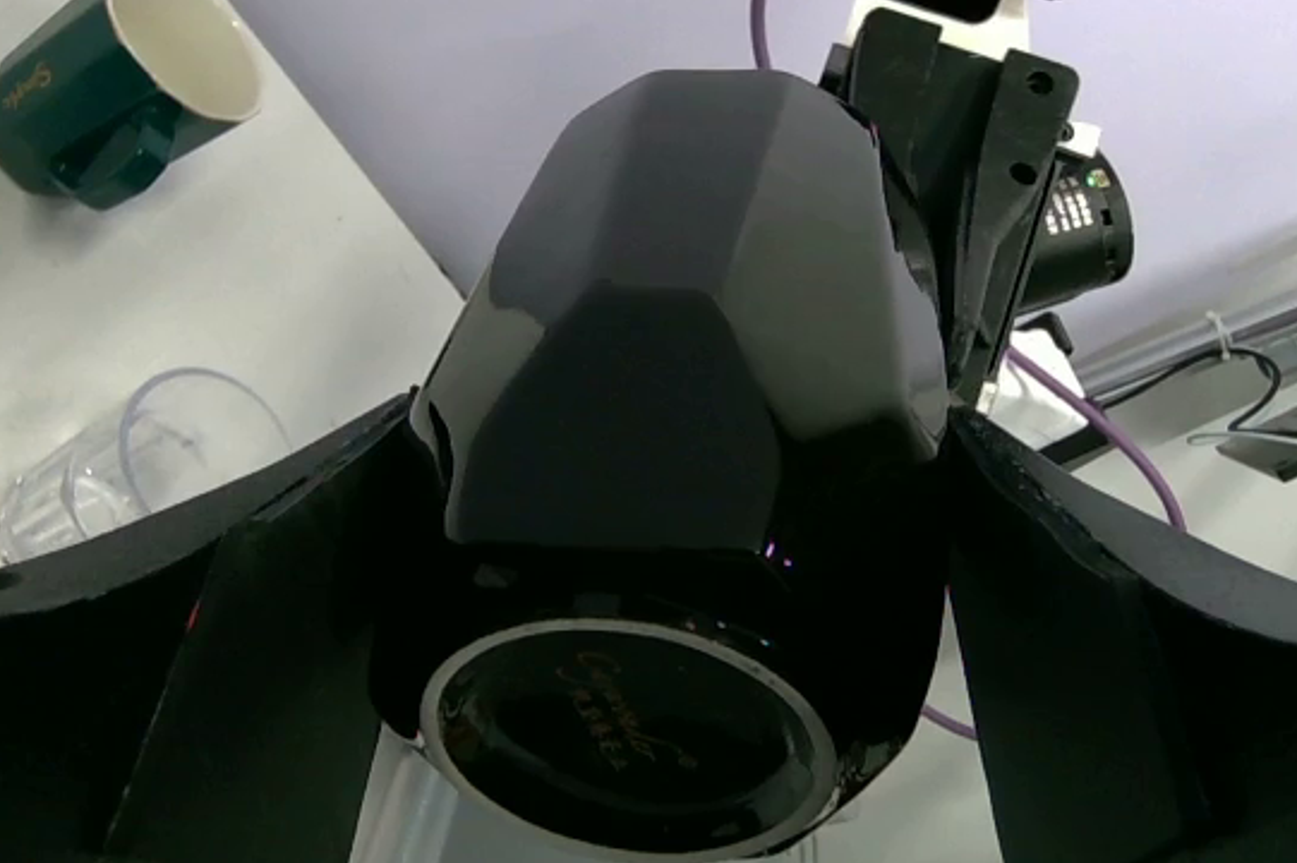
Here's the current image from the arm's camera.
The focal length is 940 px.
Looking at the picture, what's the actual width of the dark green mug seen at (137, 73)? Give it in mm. Close to 81 millimetres.
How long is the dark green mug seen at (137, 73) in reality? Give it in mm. That's around 126 millimetres.
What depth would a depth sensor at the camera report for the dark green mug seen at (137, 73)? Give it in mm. That's 406 millimetres.
